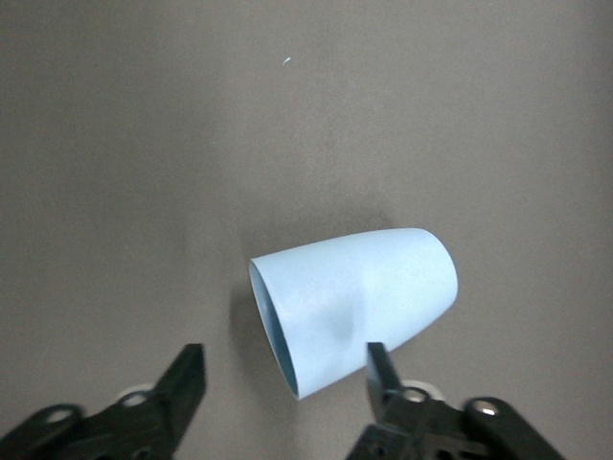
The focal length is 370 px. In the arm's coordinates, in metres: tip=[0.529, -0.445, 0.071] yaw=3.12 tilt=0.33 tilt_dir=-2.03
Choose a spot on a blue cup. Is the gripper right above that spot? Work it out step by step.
Blue cup: pixel (330, 296)
Going straight down, the gripper lands at: (280, 361)
Gap right in the image ≈ 0.019 m
Gap up in the image ≈ 0.033 m
Image right, in the arm's axes = (cos(yaw), sin(yaw)) = (cos(3.12), sin(3.12)) = (-1.000, 0.022)
Image up, in the arm's axes = (-sin(yaw), cos(yaw)) = (-0.022, -1.000)
Move = gap right × image right + gap up × image up = 0.019 × (-1.000, 0.022) + 0.033 × (-0.022, -1.000) = (-0.020, -0.033) m
Target = tip + move = (0.529, -0.445) + (-0.020, -0.033) = (0.509, -0.478) m
Length of the move = √((-0.020)² + (-0.033)²) = 0.039 m
Lined up (within 0.02 m)? 0.039 ≥ 0.02, so no
